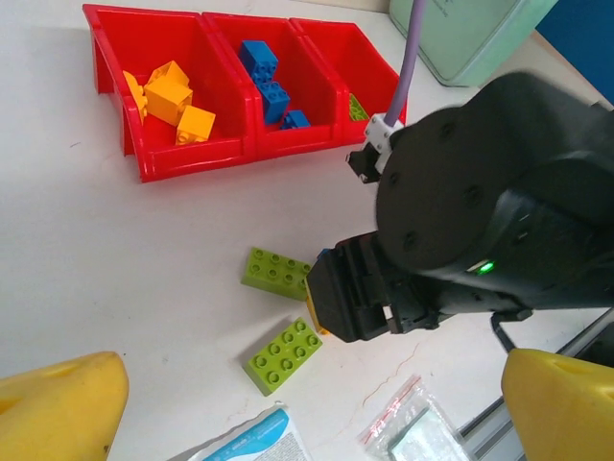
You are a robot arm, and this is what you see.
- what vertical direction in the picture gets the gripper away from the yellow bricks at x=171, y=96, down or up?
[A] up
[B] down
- [B] down
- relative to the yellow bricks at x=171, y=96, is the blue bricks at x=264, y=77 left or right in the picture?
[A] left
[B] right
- [B] right
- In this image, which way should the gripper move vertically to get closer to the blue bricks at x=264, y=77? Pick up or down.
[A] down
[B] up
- [B] up
